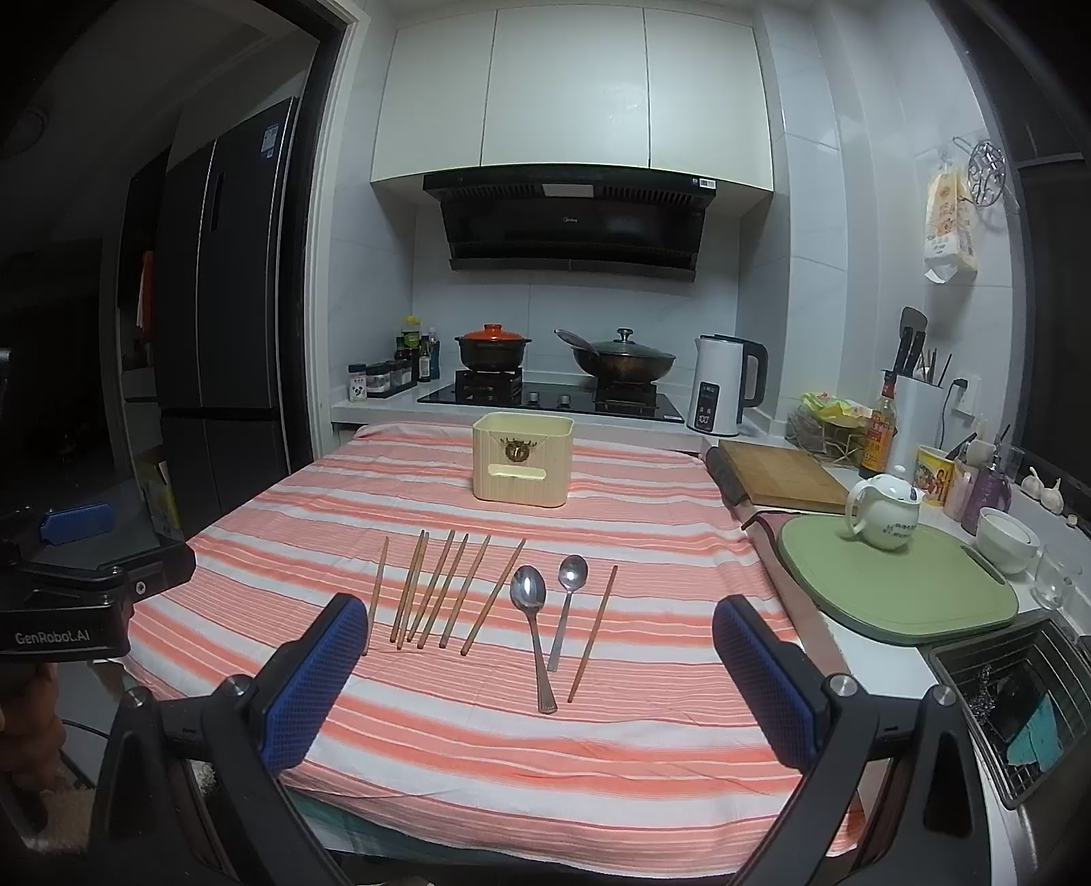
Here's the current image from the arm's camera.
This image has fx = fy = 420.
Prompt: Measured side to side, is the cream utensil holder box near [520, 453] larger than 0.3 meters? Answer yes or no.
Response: no

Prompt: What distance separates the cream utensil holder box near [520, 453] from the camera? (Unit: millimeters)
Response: 672 millimeters

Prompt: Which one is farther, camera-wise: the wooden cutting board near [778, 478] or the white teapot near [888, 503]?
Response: the wooden cutting board

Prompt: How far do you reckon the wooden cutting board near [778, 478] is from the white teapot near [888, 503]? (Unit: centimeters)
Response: 25.1 centimeters

